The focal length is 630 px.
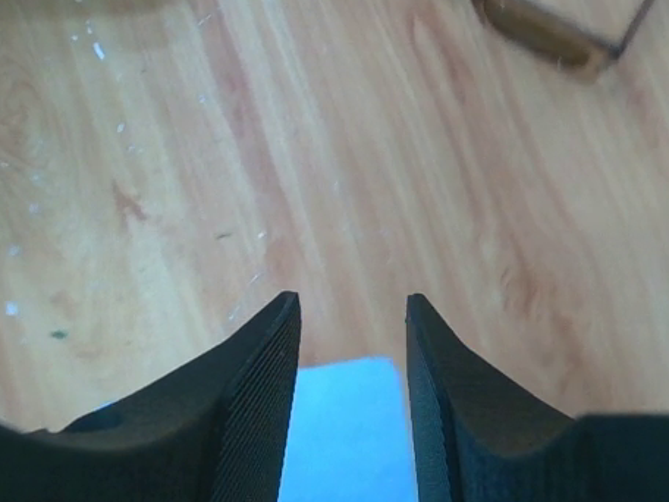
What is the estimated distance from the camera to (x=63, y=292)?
0.30 m

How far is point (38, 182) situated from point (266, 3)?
0.441 feet

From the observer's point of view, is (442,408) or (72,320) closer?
(442,408)

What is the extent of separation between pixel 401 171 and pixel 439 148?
20mm

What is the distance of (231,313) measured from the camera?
29.2 cm

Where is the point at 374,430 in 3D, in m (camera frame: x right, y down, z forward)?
(0.019, 0.080, 0.286)

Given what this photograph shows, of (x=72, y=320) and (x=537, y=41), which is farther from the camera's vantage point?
(x=72, y=320)

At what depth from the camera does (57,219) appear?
0.980ft

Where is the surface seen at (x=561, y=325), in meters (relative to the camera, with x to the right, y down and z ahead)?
(0.103, 0.034, 0.282)

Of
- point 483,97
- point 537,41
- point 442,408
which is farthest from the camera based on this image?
point 483,97

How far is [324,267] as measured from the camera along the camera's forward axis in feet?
0.95

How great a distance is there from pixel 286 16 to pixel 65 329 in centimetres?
17.6

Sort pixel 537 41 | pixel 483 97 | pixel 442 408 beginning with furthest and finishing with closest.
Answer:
1. pixel 483 97
2. pixel 537 41
3. pixel 442 408

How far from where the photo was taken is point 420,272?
0.29m

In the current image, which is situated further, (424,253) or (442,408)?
(424,253)

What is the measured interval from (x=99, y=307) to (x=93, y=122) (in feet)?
0.28

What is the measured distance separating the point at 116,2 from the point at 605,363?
28.2cm

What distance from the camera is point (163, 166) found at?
0.30 meters

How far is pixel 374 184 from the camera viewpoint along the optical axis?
28.9 centimetres

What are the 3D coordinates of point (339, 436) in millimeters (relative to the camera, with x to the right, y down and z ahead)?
(3, 83, 287)

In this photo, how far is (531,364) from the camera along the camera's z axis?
28.2cm

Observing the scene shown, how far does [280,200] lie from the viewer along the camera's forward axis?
0.29 metres

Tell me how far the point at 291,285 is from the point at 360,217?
1.73 inches
